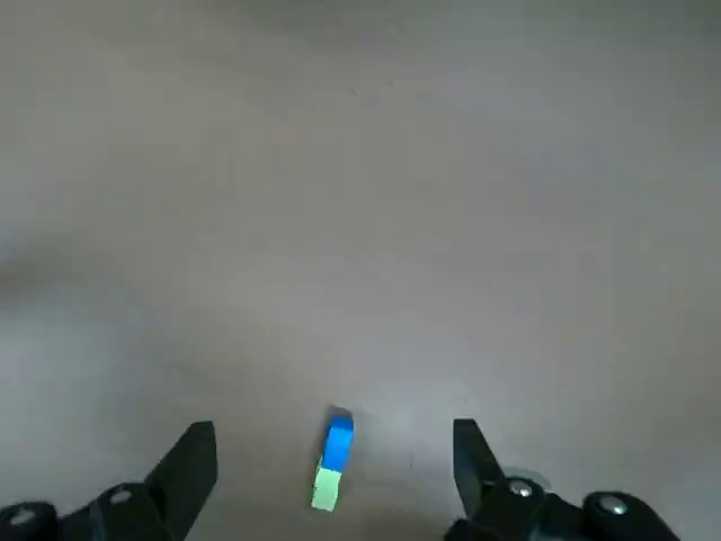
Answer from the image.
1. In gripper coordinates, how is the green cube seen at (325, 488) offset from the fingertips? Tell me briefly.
Shift 2.5 centimetres left, 15.9 centimetres down and 20.6 centimetres forward.
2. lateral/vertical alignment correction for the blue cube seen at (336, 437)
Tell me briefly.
That's 1.4 centimetres left and 10.8 centimetres down.
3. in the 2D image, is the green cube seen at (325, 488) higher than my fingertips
Nope.
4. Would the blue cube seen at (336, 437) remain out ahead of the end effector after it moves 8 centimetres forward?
Yep
